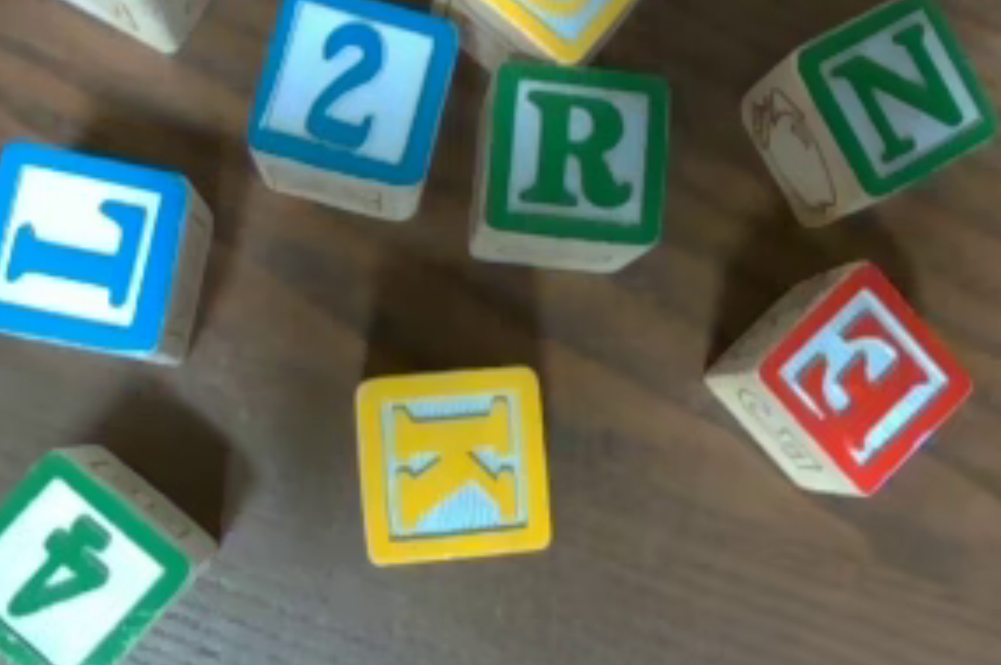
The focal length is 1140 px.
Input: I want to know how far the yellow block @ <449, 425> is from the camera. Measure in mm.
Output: roughly 185 millimetres
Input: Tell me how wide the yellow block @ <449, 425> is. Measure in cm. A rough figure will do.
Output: roughly 3 centimetres
